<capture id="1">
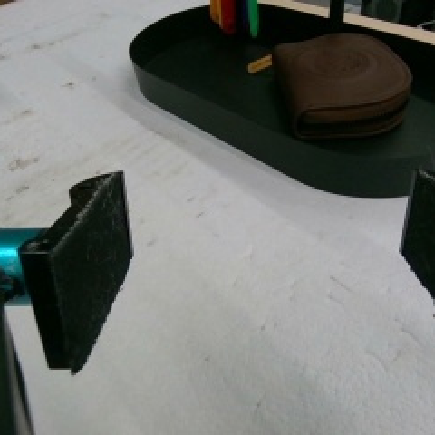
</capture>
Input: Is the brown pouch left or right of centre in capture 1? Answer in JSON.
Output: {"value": "right"}
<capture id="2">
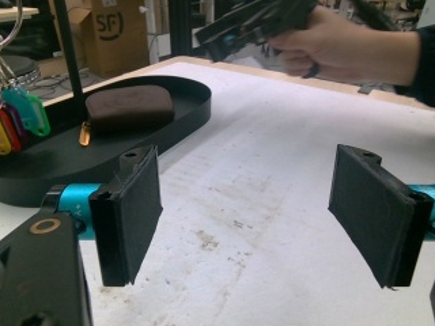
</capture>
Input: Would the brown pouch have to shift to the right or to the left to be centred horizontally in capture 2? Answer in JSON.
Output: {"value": "right"}
